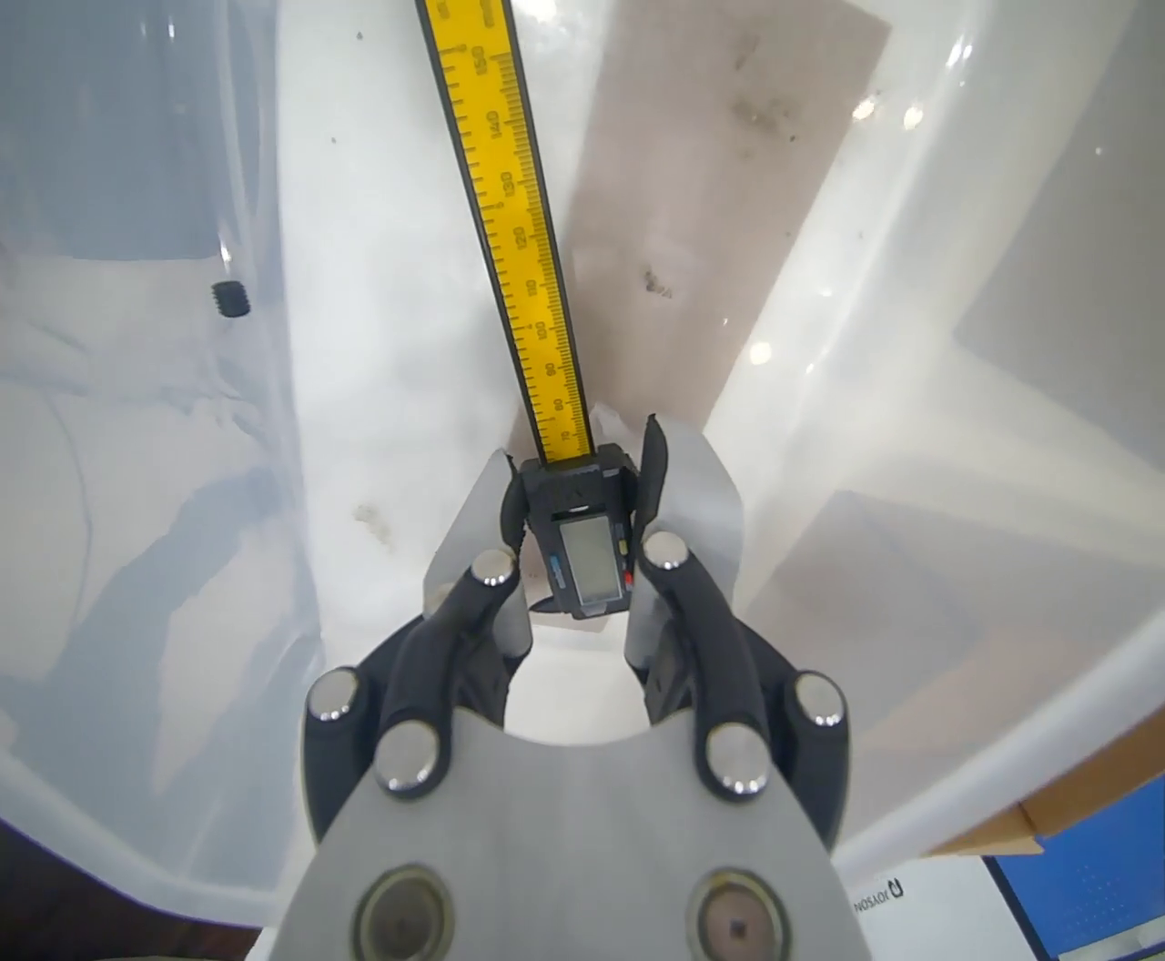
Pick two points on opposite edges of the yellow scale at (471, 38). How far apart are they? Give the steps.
Real size ≈ 1.5 cm
Edges: (479, 233), (550, 217)
Size in pixels = √((550 - 479)² + (233 - 217)²) = 73 px
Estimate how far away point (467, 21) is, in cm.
6.9
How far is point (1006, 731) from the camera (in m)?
0.076
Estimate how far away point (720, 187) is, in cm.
10.2
